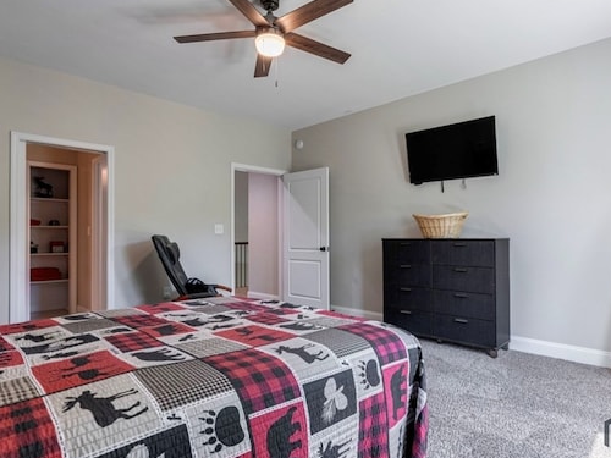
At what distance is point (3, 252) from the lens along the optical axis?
3.41 m

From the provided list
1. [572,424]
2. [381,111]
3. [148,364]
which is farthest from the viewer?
[381,111]

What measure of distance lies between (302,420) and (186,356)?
1.43 ft

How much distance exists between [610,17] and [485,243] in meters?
1.88

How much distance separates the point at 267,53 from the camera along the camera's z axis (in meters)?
2.54

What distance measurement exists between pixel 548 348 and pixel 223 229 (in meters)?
3.69

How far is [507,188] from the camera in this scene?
3.60 m

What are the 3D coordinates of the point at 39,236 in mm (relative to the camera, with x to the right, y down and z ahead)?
(-3732, 101, 5486)

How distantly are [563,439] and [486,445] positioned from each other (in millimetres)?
428

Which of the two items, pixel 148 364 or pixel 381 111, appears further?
pixel 381 111

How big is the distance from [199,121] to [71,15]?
6.61 ft

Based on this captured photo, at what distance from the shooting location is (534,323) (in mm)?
3423

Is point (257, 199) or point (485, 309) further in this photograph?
point (257, 199)

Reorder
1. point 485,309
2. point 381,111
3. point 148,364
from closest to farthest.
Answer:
1. point 148,364
2. point 485,309
3. point 381,111

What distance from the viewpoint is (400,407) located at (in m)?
1.49

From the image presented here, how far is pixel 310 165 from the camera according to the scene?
541cm

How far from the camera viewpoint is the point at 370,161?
4.70 m

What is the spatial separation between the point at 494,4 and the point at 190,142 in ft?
11.1

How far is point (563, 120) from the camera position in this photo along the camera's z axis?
3.26 metres

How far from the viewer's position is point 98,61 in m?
3.47

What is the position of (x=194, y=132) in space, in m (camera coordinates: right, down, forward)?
(-1.33, -1.17, 4.67)

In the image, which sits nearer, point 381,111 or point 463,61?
point 463,61

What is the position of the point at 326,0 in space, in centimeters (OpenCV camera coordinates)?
(12, -128, 214)
